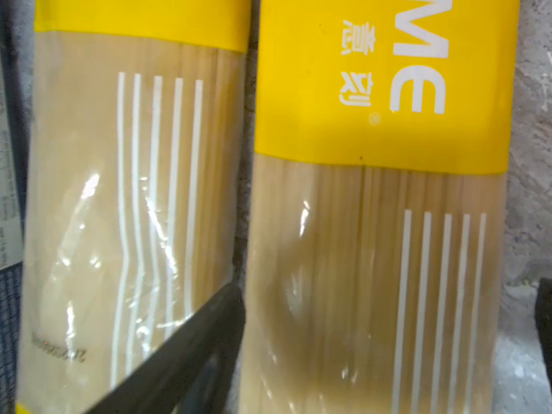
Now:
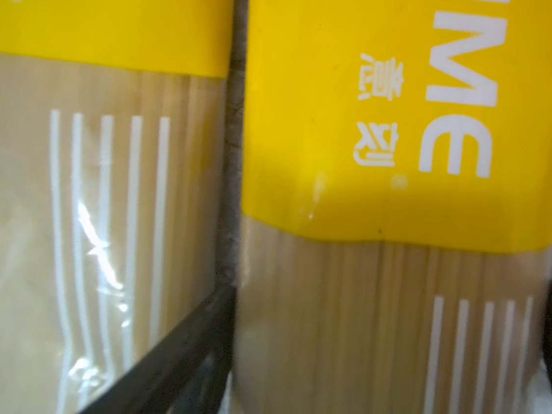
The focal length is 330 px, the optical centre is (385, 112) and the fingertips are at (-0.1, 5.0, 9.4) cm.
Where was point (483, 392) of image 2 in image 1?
[446, 288]
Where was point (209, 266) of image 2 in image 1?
[231, 204]
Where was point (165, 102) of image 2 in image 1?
[200, 68]
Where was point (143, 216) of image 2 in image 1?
[182, 155]
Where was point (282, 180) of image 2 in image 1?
[285, 120]
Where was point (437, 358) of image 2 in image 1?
[408, 259]
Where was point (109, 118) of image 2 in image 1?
[159, 78]
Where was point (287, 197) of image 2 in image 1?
[288, 133]
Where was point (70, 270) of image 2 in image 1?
[129, 196]
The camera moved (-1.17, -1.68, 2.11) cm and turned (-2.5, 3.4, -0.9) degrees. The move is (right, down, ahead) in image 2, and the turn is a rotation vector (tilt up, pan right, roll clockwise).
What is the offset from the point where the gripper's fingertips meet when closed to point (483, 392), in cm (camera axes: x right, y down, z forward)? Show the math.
In image 1: (446, 288)
Lens distortion: small
With the camera's turn undone = (446, 288) rotated by (2.5, -3.4, 0.9) degrees = (422, 269)
Parallax in y = 269 - 392 = -123 px
Pixels from centre = 269 - 112 = 157 px
Depth = (focal length * move down - pixels from centre * move ahead) / parallax = (330 * (-1.68) - 157 * 2.11) / (-123) = (-554.4 - 331.27) / (-123) = -885.67 / (-123) = 7.2 cm
Right of the camera: about 2.2 cm
Down from the camera: about 5.7 cm
From the fingertips = (right, down, depth) - fingertips = (2.2, 5.7, 7.2) - (-0.1, 5.0, 9.4) = (2.3, 0.7, -2.2) cm
Would closing now pinch that exact spot? maybe
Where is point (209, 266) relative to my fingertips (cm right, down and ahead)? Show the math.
In image 1: (231, 204)
Lens distortion: small
With the camera's turn undone = (231, 204) rotated by (2.5, -3.4, 0.9) degrees = (207, 189)
Parallax in y = 189 - 266 = -77 px
Pixels from centre = 189 - 112 = 77 px
Depth = (focal length * move down - pixels from centre * move ahead) / parallax = (330 * (-1.68) - 77 * 2.11) / (-77) = (-554.4 - 162.47) / (-77) = -716.87 / (-77) = 9.3 cm
Right of the camera: about -5.0 cm
Down from the camera: about 4.1 cm
From the fingertips = (right, down, depth) - fingertips = (-5.0, 4.1, 9.3) - (-0.1, 5.0, 9.4) = (-4.9, -0.9, -0.1) cm
Would closing now pinch that exact spot? maybe
